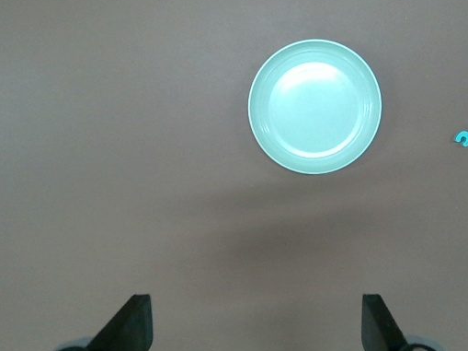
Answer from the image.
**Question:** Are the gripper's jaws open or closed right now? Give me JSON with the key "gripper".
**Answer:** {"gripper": "open"}

**Question:** How far away along the pointing direction is the green plate near x=315, y=106 from the gripper fingertips? In mm, please. Digits only.
**Answer:** 393

**Question:** Need the left-right offset of the green plate near x=315, y=106 wrt the fingertips. In mm, please.
**Answer:** 63 to the right

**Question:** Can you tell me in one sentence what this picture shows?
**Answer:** A pale turquoise plate sits on a plain grey-brown surface, with a small bright blue curved object at the right edge and two dark gripper fingers at the bottom.

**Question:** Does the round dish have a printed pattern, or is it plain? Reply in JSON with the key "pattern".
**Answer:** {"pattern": "plain"}

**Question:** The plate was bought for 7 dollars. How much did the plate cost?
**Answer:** 7 dollars

